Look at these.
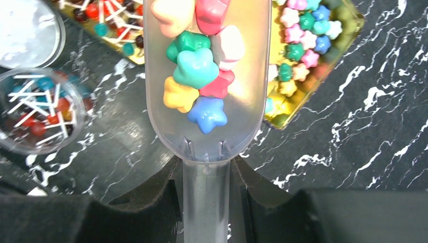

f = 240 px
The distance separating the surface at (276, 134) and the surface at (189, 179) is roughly 10.0 inches.
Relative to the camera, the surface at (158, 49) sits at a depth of 4.5 inches.
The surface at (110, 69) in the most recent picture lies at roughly 11.1 inches from the camera.
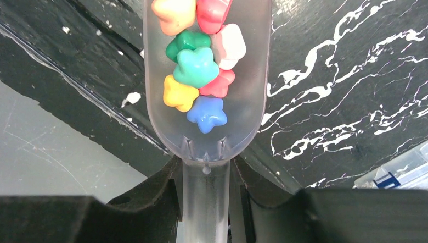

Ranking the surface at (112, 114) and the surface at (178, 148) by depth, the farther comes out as the surface at (112, 114).
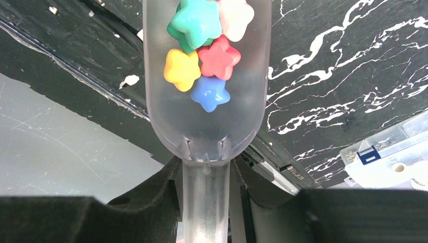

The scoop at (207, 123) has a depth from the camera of 4.4 inches.
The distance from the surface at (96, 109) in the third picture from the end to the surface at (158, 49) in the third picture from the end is 8.3 inches.
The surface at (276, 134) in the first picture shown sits 13.8 inches from the camera.
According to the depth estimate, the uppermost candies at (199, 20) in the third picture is 3.8 inches from the camera.
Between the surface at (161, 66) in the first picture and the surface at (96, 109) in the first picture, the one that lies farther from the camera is the surface at (96, 109) in the first picture.
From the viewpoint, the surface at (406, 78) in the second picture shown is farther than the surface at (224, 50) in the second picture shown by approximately 6.6 inches.
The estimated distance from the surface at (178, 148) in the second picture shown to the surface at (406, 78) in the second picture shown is 11.8 inches.
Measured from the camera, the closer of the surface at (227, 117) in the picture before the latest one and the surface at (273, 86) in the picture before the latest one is the surface at (227, 117) in the picture before the latest one.
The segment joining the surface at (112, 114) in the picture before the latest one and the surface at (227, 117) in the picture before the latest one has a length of 8.1 inches.
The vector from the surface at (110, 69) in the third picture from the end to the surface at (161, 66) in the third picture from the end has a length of 7.7 inches.
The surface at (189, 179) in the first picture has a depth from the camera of 4.6 inches.
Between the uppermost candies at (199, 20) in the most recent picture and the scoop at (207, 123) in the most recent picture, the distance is 1.7 inches.
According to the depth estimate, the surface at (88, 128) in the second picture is 11.3 inches from the camera.
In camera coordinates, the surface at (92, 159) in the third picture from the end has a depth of 11.7 inches.
